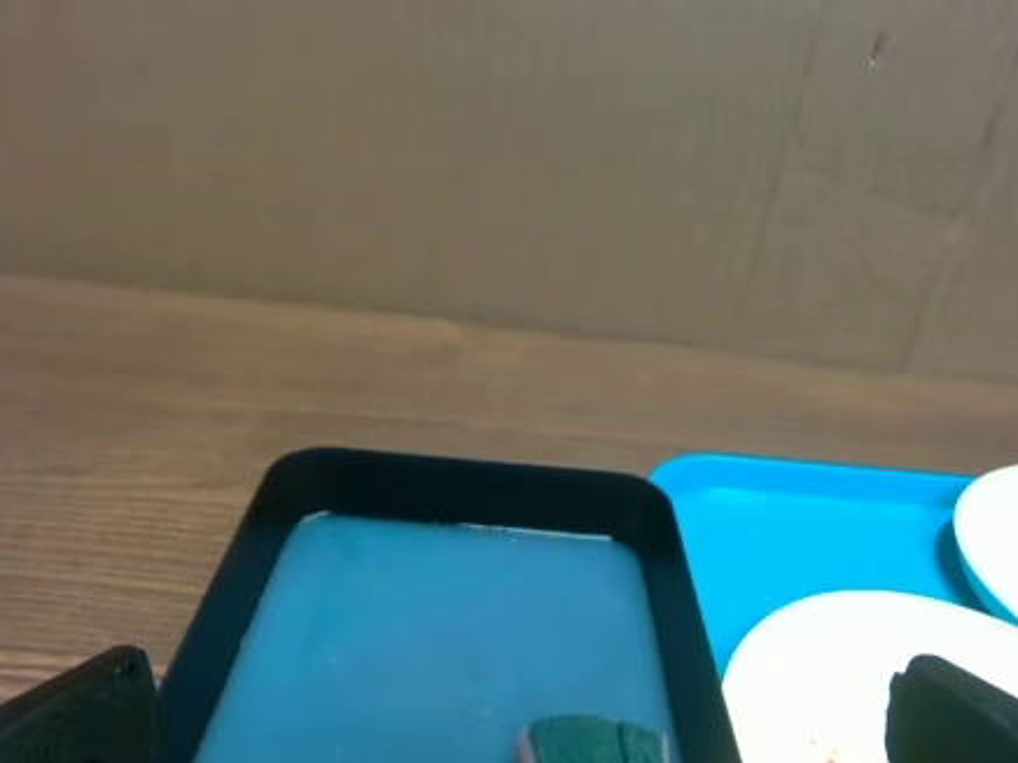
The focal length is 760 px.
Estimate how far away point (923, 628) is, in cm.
32.5
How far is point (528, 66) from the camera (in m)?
0.535
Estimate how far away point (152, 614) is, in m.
0.317
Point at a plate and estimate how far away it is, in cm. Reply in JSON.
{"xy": [827, 649], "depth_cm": 31.4}
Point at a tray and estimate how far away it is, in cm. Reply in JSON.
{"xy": [447, 603], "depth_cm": 33.4}
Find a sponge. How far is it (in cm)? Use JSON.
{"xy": [594, 759], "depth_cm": 24.6}
